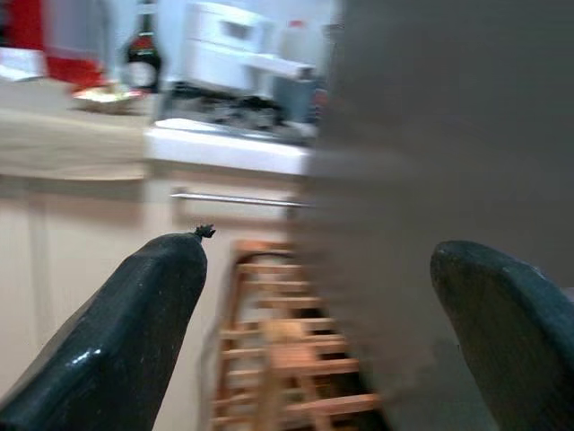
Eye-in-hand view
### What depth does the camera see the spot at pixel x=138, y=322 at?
The camera is 6.2 cm from the spot at pixel x=138, y=322.

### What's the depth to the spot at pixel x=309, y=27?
It's about 89.7 cm away.

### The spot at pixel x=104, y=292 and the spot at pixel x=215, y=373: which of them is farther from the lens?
the spot at pixel x=215, y=373

